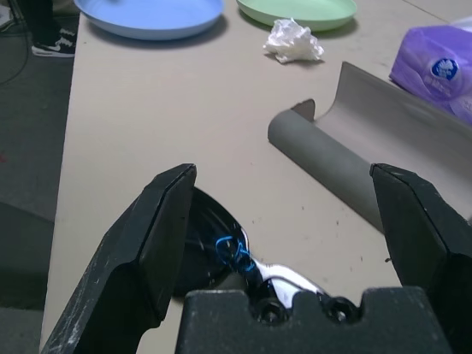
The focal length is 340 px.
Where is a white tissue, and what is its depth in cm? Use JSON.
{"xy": [292, 41], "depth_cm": 38.8}
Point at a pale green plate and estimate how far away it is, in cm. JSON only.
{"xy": [318, 8], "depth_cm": 55.3}
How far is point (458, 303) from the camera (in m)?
0.077
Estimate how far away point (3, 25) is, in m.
2.007
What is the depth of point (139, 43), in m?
0.403
